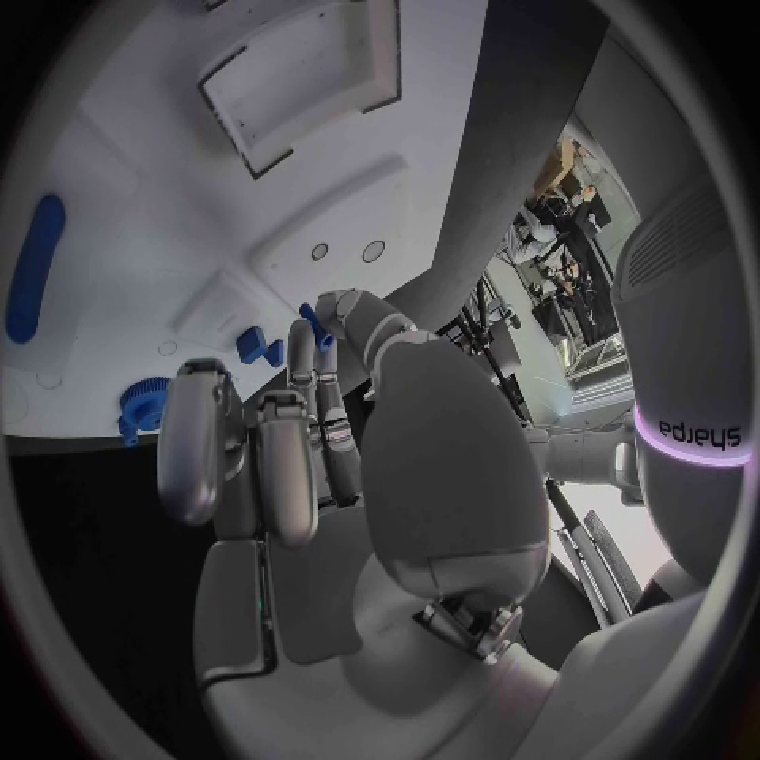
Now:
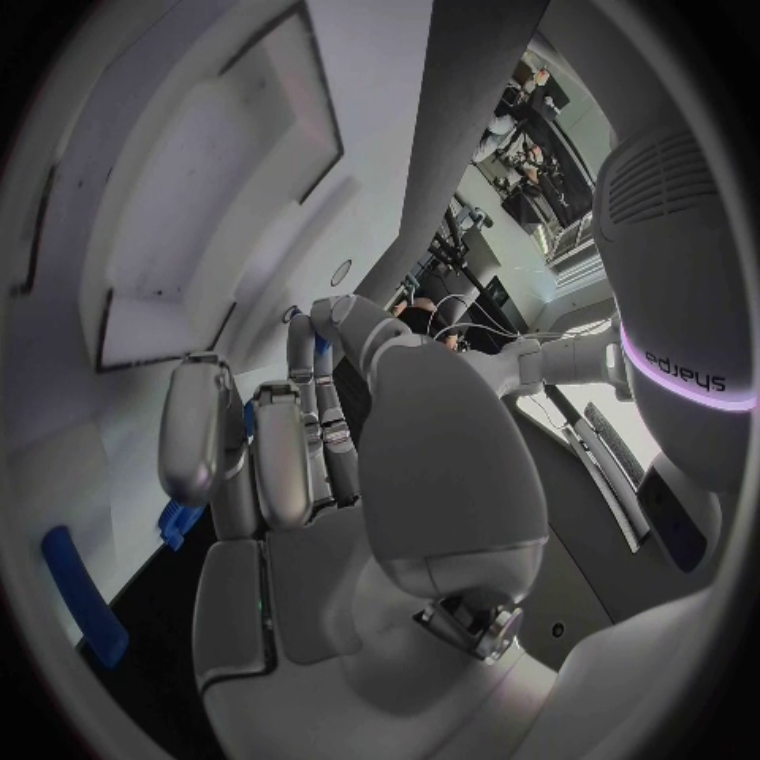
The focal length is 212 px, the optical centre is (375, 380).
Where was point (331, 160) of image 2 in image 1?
[390, 98]
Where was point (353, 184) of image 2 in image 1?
[401, 162]
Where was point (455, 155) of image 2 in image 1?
[493, 215]
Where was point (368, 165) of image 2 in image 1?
[416, 155]
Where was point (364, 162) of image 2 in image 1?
[414, 150]
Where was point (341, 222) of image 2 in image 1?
[385, 190]
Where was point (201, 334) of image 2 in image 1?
[261, 149]
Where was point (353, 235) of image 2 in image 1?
[392, 217]
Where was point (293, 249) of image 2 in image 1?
[342, 181]
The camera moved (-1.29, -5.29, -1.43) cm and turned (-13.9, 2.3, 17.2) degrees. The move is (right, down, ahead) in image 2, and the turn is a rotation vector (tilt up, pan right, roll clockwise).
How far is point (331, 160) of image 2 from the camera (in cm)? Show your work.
In image 1: (390, 98)
Lens distortion: too large to triangulate
Depth by eye ~ 4.9 cm
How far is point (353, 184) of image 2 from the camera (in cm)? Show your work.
In image 1: (401, 162)
Lens distortion: too large to triangulate
Depth by eye ~ 9.4 cm
